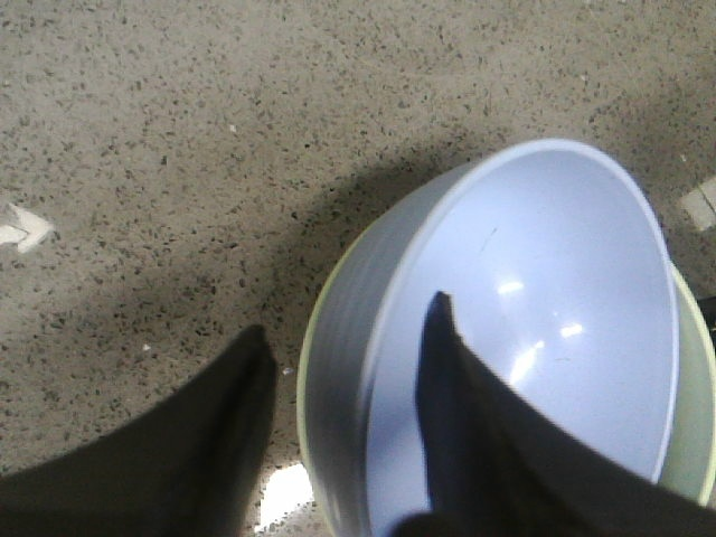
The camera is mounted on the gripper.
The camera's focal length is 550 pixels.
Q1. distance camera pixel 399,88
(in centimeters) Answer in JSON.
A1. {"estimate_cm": 23.7}

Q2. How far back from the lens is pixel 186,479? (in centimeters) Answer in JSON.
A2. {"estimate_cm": 7.1}

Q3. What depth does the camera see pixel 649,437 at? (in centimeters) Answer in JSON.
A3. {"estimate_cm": 18.0}

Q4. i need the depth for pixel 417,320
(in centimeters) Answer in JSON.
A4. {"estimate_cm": 17.5}

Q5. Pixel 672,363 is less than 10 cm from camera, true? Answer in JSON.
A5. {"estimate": false}

